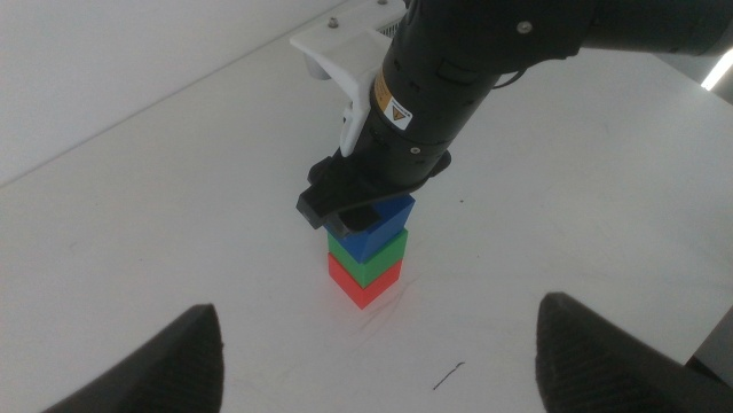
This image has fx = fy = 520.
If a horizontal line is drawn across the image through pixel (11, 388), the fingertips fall above it.
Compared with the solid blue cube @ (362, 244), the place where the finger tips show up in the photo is lower.
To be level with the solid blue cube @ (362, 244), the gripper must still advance 265 mm.
